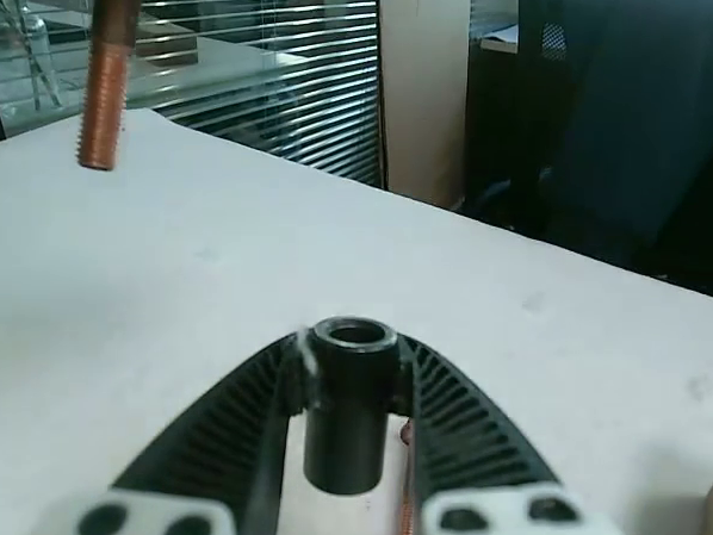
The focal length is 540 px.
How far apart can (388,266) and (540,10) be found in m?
0.367

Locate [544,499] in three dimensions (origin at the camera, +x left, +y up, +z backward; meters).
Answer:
(-0.027, -0.034, -0.078)

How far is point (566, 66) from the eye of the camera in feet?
1.939

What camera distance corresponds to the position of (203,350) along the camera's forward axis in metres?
0.345

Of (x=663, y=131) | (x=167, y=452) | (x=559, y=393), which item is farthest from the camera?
(x=663, y=131)

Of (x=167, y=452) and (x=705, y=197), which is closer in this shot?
(x=167, y=452)

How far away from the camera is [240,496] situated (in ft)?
0.270

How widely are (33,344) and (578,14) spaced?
56.8 cm

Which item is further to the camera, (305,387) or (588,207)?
(588,207)

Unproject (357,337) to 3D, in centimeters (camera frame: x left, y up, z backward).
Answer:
(0.0, -1.7, -13.1)

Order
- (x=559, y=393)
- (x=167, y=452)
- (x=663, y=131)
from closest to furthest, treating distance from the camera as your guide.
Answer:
(x=167, y=452), (x=559, y=393), (x=663, y=131)

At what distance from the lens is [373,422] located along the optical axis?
123mm

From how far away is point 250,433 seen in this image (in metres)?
0.096

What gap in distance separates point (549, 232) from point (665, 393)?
1.160 feet

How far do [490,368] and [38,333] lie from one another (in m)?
0.287

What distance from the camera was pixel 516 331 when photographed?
0.383 metres

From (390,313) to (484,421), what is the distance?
11.67 inches

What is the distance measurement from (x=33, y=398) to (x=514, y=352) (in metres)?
0.290

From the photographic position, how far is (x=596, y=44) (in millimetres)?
544

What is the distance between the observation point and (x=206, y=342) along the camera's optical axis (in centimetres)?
35.3

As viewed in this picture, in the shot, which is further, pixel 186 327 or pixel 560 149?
pixel 560 149

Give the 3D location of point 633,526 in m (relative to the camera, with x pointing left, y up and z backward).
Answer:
(-0.133, -0.125, -0.258)

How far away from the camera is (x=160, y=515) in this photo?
0.244ft
